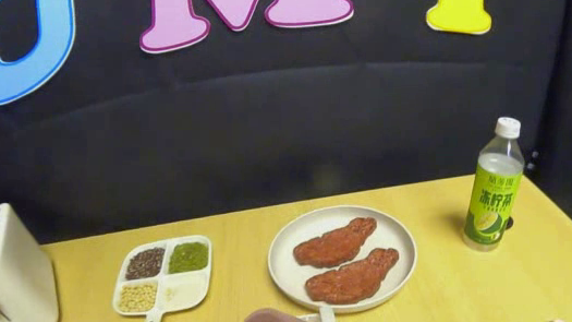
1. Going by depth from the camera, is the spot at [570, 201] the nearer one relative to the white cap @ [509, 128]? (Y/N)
N
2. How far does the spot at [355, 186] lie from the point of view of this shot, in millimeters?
688 mm
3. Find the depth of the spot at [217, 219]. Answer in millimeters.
571 mm
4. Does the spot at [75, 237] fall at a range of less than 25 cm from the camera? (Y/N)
N
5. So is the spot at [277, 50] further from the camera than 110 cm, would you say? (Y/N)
N
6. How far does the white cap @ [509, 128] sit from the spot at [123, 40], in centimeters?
54.5 cm
